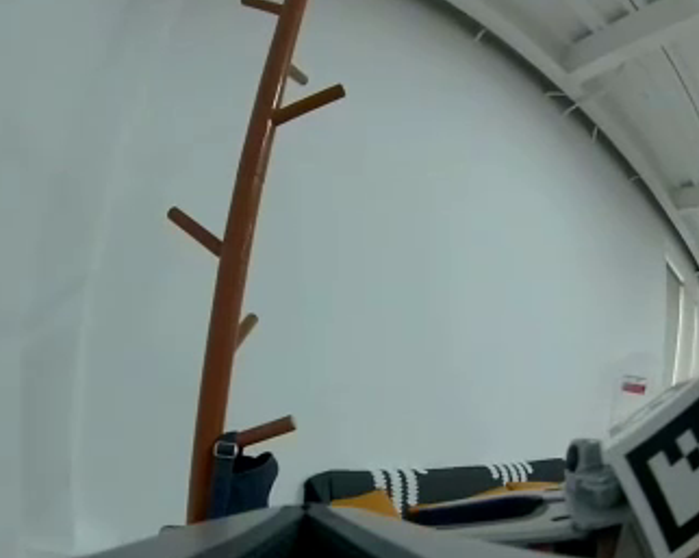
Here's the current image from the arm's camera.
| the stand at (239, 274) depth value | 13.0 in. |
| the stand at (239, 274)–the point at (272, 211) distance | 23.4 in. |
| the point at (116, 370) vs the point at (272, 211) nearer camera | The point at (116, 370). |
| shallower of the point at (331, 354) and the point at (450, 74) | The point at (331, 354). |
